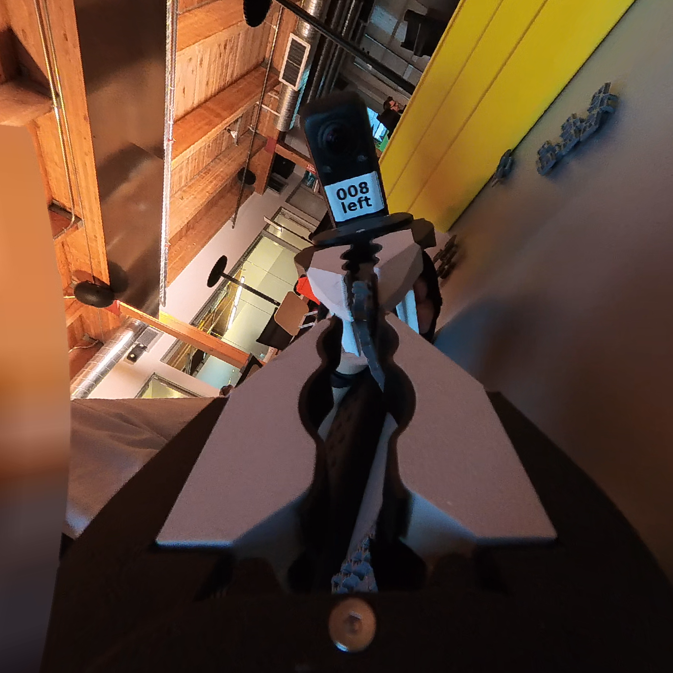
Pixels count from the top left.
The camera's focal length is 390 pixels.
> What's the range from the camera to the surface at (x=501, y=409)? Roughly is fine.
9 centimeters
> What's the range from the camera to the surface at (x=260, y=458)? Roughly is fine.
8 centimeters
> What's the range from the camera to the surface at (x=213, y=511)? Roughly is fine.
7 centimeters
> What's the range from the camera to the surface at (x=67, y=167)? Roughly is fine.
360 centimeters
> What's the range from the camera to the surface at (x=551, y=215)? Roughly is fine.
22 centimeters
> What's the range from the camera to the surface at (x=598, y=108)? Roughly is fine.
21 centimeters
